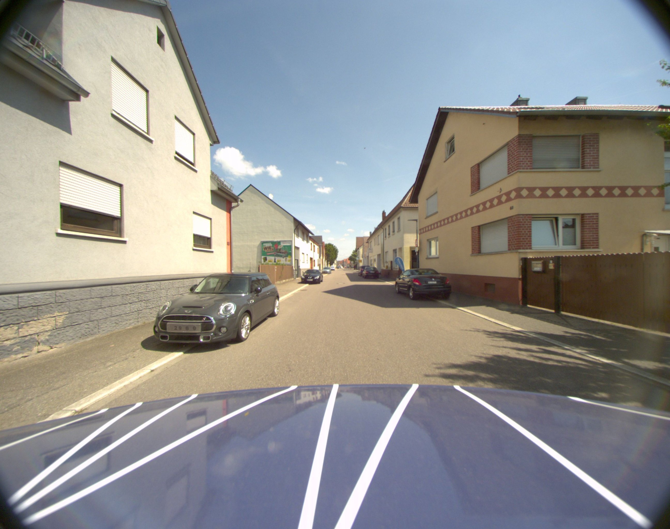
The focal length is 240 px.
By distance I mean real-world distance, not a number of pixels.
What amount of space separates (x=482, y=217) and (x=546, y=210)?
2206mm

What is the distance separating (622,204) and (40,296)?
626 inches

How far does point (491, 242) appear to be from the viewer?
32.4 ft

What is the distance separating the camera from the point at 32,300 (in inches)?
157

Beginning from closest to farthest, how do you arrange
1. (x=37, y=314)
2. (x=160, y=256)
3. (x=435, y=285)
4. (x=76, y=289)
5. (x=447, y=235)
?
(x=37, y=314), (x=76, y=289), (x=160, y=256), (x=435, y=285), (x=447, y=235)

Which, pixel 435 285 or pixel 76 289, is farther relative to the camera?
pixel 435 285

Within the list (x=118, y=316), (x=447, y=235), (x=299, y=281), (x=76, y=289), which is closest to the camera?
(x=76, y=289)

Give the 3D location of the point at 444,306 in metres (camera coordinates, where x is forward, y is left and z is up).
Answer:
(9.54, -4.40, -1.59)

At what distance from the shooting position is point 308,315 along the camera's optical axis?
26.4ft

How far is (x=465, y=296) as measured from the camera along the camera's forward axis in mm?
11588

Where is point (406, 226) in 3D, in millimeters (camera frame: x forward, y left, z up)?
(22248, -6625, 3802)

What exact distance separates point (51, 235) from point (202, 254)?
15.6 feet

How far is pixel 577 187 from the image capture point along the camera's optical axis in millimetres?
8193

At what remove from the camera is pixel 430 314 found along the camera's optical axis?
26.2ft

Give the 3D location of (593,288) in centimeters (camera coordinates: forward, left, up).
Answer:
(590, -644, -52)

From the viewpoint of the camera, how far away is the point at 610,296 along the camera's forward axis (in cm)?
553

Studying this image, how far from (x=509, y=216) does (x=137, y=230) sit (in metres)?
11.9

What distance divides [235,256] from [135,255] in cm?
2306

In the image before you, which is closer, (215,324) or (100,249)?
(215,324)

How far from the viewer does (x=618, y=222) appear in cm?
823

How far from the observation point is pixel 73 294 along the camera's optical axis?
4.57 m

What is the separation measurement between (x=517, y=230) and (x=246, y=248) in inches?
1021

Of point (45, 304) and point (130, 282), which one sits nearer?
point (45, 304)
